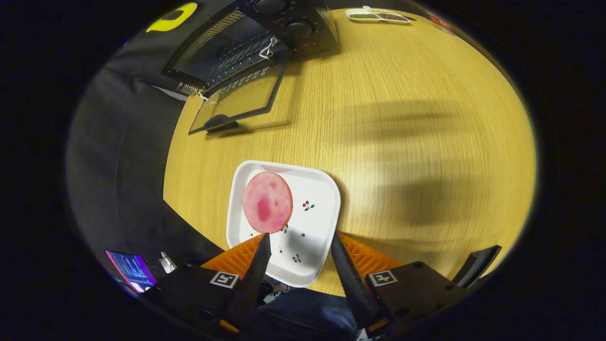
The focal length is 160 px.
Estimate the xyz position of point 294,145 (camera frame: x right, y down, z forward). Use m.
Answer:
(-0.010, -0.034, 0.189)

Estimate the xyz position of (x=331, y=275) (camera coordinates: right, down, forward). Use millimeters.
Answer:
(31, 132, 139)

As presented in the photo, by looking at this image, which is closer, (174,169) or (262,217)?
(262,217)

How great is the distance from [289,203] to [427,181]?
0.464ft

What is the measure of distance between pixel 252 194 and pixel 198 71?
0.360 meters

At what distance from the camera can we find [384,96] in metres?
0.138

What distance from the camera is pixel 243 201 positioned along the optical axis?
0.676 feet

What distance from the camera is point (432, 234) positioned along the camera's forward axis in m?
0.101

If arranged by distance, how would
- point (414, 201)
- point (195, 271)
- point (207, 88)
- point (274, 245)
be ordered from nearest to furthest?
point (195, 271) → point (414, 201) → point (274, 245) → point (207, 88)

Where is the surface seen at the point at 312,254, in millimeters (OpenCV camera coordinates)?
(10, 102, 150)

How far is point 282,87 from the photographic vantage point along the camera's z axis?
0.211 meters

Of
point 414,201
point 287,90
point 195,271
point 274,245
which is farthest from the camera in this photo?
point 287,90

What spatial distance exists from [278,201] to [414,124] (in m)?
0.170

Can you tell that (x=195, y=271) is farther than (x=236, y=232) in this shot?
No

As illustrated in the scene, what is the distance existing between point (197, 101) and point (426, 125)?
614mm

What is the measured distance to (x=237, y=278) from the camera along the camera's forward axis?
0.200 feet

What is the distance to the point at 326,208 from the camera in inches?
5.99

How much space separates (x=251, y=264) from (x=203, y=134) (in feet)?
1.197

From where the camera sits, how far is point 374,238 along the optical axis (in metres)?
0.130

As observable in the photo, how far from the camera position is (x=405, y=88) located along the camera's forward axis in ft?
0.414

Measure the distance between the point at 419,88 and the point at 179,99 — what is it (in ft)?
4.649

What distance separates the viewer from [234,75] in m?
0.230
